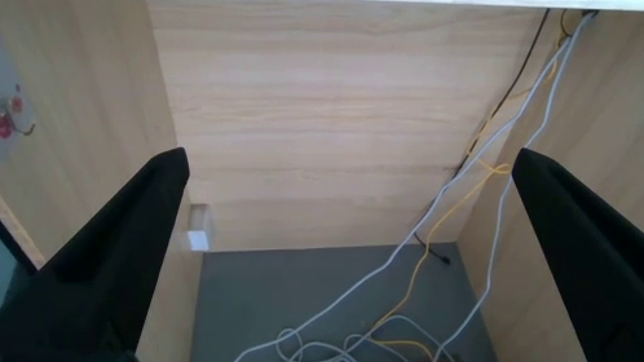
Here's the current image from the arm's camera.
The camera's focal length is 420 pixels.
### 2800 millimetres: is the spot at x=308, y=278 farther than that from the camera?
no

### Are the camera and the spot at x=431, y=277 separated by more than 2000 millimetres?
no

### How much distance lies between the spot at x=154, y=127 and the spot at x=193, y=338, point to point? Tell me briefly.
~582 millimetres

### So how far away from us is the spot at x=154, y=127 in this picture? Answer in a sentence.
I'd say 726 millimetres.

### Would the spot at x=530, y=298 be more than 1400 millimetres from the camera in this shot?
no

